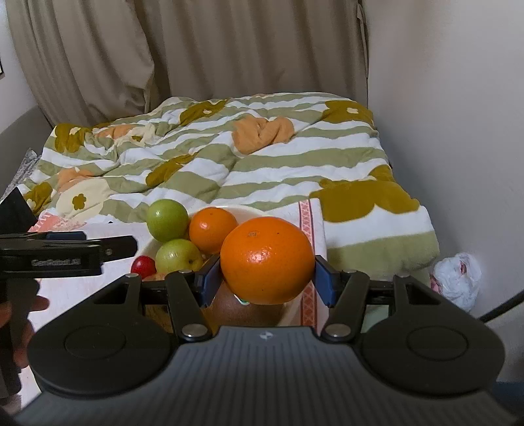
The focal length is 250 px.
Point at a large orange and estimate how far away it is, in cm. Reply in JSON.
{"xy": [266, 256], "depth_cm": 11.3}
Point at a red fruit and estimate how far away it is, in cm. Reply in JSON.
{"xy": [142, 265], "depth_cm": 24.3}
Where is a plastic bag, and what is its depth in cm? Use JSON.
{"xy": [457, 275], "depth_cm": 44.6}
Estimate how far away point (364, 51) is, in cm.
95.4
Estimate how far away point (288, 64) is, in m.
1.162
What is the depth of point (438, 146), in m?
0.583
